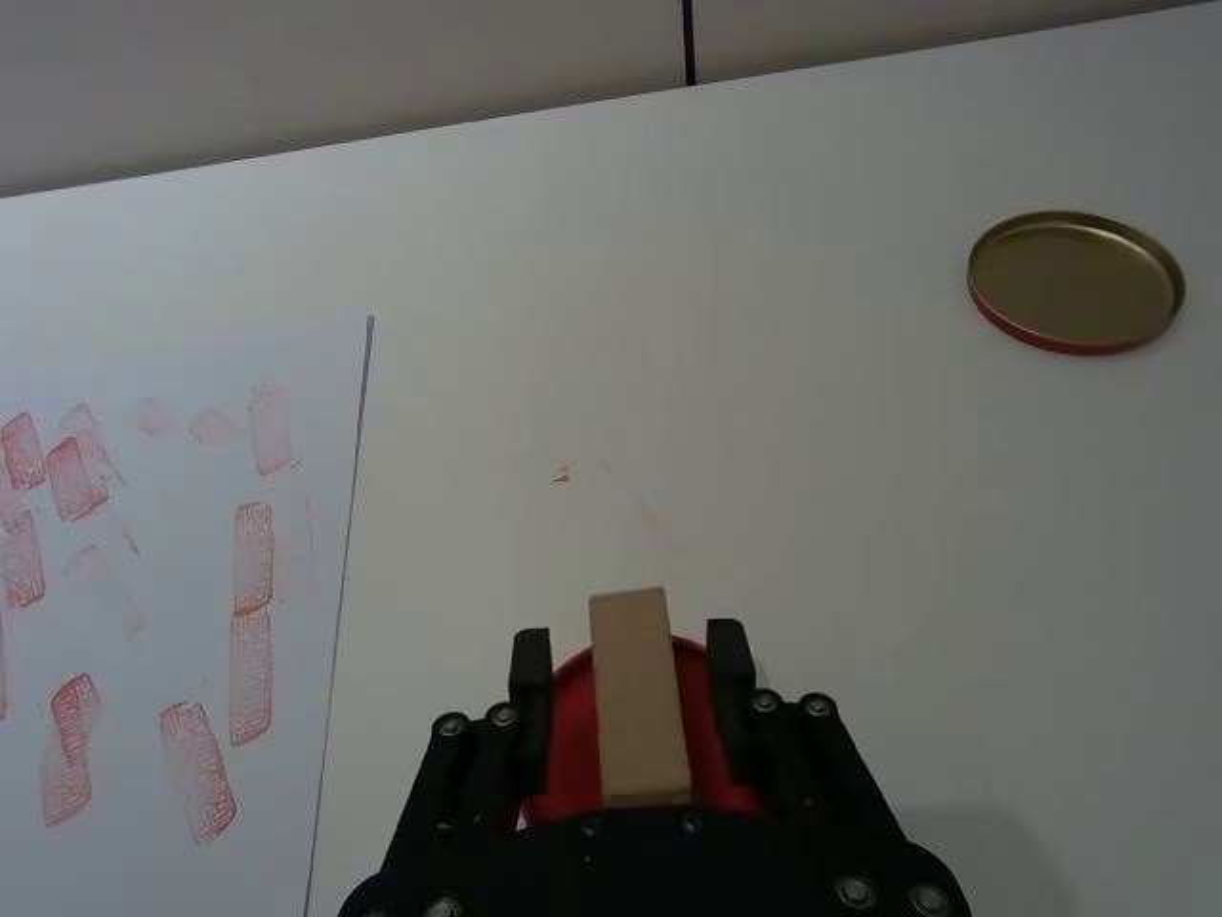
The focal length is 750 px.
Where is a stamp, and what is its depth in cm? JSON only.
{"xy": [640, 717], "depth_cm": 15.3}
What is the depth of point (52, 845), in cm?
20.4
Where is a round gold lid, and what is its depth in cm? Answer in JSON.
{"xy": [1074, 281], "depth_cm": 25.9}
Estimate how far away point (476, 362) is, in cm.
27.7
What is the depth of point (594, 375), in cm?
26.8
